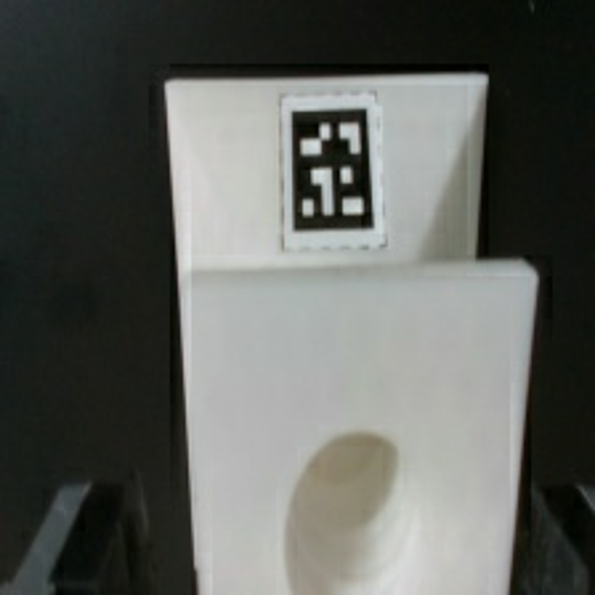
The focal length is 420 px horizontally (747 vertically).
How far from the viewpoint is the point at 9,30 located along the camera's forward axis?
0.116 metres

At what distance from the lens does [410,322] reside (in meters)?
0.068

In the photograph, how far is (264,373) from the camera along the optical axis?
0.068 metres

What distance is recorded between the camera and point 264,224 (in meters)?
0.109

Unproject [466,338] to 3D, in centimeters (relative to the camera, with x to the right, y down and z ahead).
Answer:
(2.7, 0.4, 6.8)

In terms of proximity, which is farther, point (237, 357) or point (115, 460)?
point (115, 460)

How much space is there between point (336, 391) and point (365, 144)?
5.0 cm

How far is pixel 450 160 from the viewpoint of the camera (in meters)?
0.114

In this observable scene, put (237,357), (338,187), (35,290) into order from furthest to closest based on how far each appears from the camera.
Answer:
(35,290) > (338,187) > (237,357)

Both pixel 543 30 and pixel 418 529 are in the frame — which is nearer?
pixel 418 529

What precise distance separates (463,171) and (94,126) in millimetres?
104

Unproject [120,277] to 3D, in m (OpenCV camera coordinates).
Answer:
(-0.055, -0.003, 0.129)

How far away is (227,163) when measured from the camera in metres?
0.109

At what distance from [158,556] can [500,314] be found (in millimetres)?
123

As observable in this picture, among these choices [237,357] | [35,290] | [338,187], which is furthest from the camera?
[35,290]

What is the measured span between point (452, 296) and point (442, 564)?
2.9 cm

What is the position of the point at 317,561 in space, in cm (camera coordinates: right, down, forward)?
(0.3, 3.1, 8.5)

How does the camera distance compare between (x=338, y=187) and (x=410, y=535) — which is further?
(x=338, y=187)

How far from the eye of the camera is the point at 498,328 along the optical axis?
68mm

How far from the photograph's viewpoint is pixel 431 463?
72 millimetres

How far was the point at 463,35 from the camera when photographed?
0.396 ft

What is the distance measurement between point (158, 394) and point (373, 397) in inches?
3.49

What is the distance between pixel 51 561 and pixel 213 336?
3.3 centimetres
